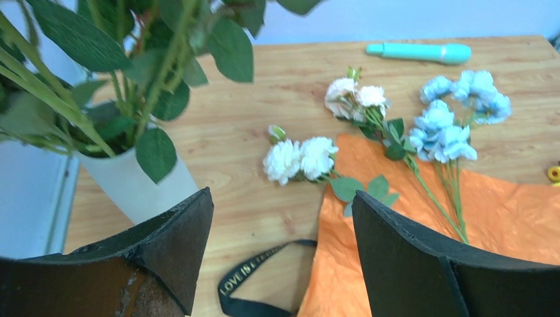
> After a horizontal flip of the picture, would the black strap seen at (234, 304) sit further to the left or right than the vase seen at (144, 198)?
Options: left | right
left
> In a Ken Burns effect going from the vase seen at (144, 198) to the black strap seen at (234, 304), does the view drift left or right?
Options: left | right
right
> If you pan a magnifier downward starting at the photo's top edge, which of the black strap seen at (234, 304) or the vase seen at (144, 198) does it pass over first?
Options: the black strap | the vase
the vase
